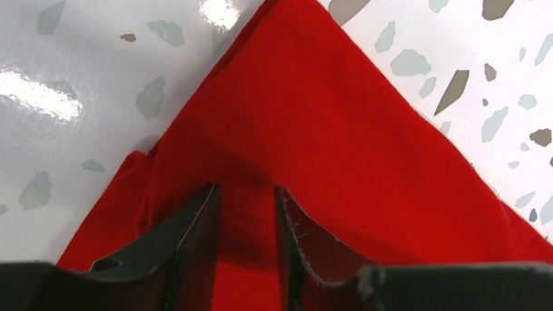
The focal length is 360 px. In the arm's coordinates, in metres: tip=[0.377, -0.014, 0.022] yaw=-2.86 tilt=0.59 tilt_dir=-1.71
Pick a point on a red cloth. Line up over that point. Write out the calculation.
Red cloth: pixel (295, 112)
Going straight down, the gripper lands at: (241, 181)
Gap right in the picture ≈ 0.024 m
Gap up in the picture ≈ 0.030 m
Picture right, in the arm's axes = (cos(yaw), sin(yaw)) = (cos(-2.86), sin(-2.86)) = (-0.961, -0.278)
Picture up, in the arm's axes = (-sin(yaw), cos(yaw)) = (0.278, -0.961)
Move = gap right * picture right + gap up * picture up = 0.024 * (-0.961, -0.278) + 0.030 * (0.278, -0.961) = (-0.015, -0.036) m
Goal = tip + move = (0.377, -0.014) + (-0.015, -0.036) = (0.362, -0.050) m
Length of the move = sqrt((-0.015)^2 + (-0.036)^2) = 0.039 m
Lined up already (within 0.02 m)? 0.039 >= 0.02, so no
